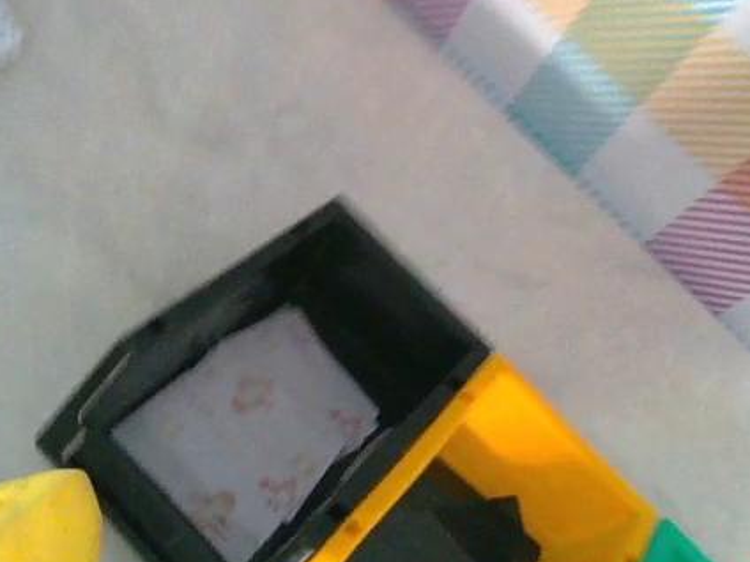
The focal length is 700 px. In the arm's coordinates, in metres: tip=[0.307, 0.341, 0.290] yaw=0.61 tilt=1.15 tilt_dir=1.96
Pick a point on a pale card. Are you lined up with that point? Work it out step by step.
Pale card: at (236, 435)
Where the gripper would land if lowered straight down: below the image
Error right in the image: about 0.018 m
Error up in the image: about 0.108 m
Image right, in the arm's axes = (cos(yaw), sin(yaw)) = (cos(0.61), sin(0.61)) = (0.820, 0.573)
Image up, in the arm's axes = (-sin(yaw), cos(yaw)) = (-0.573, 0.820)
Move = error right * image right + error up * image up = 0.018 * (0.820, 0.573) + 0.108 * (-0.573, 0.820) = (-0.047, 0.099) m
Target = tip + move = (0.307, 0.341) + (-0.047, 0.099) = (0.260, 0.440) m
Length of the move = sqrt((-0.047)^2 + 0.099^2) = 0.110 m
Lined up (within 0.02 m)? 0.110 >= 0.02, so no
